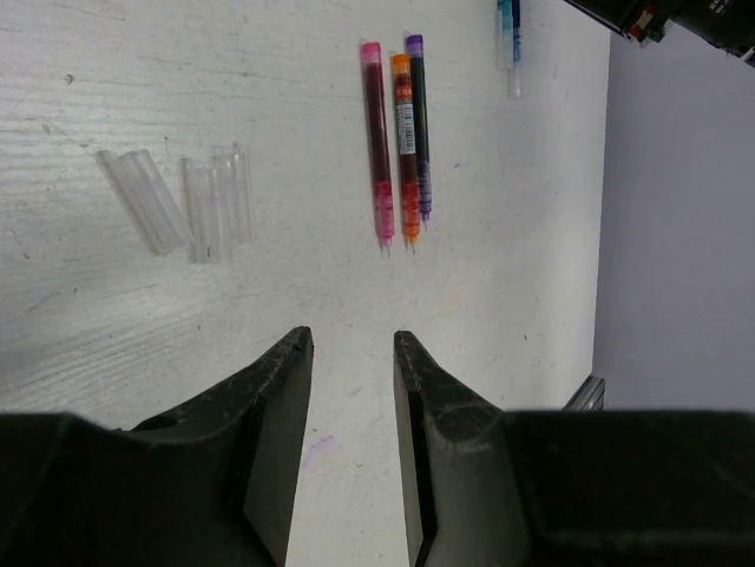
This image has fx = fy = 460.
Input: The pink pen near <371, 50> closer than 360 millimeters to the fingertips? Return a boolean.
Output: true
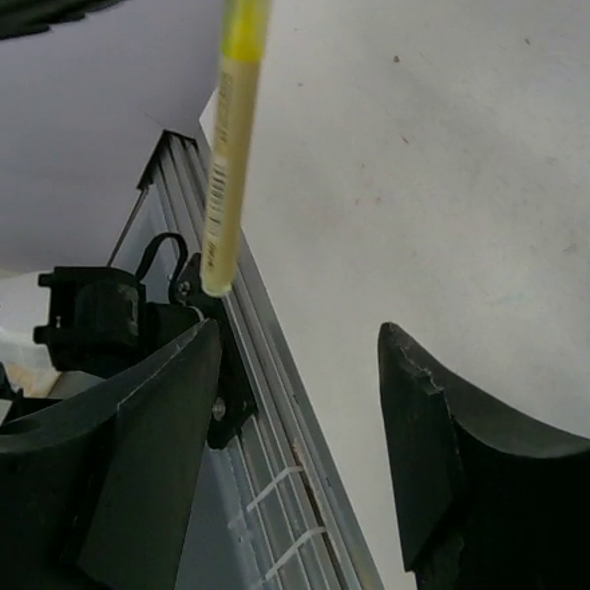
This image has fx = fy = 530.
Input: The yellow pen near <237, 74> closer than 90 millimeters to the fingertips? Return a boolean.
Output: true
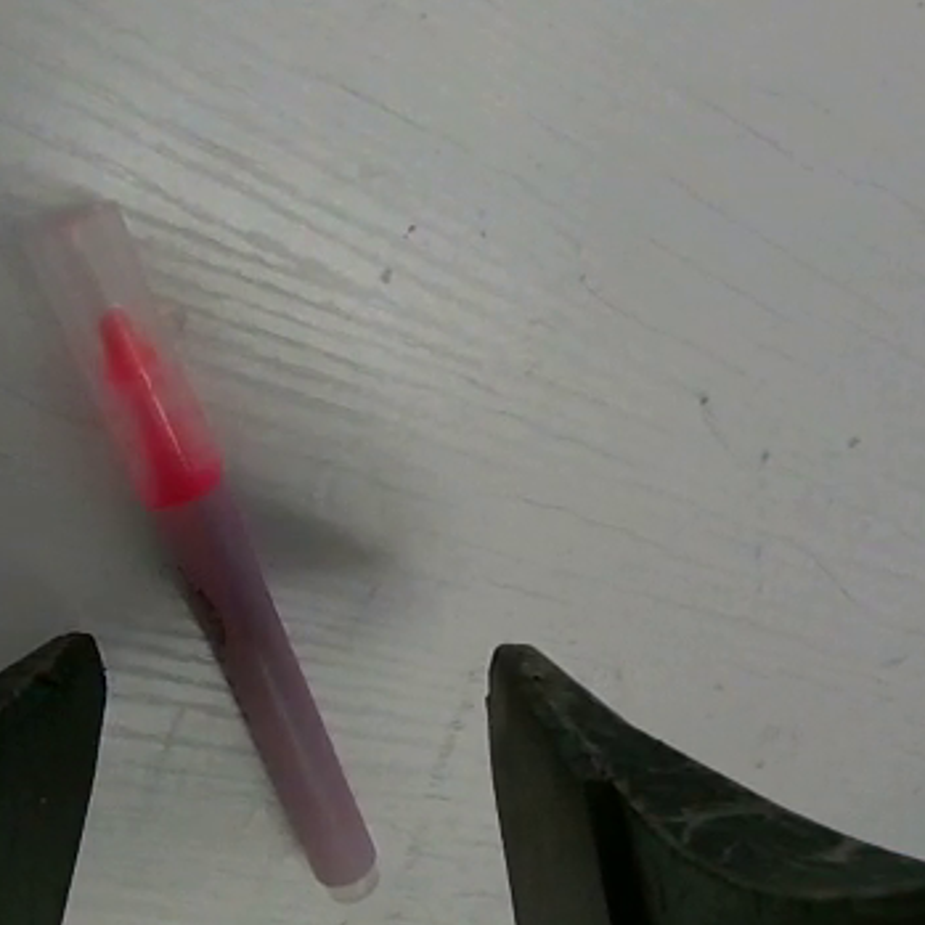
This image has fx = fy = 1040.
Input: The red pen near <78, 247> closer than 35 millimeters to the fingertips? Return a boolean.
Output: false
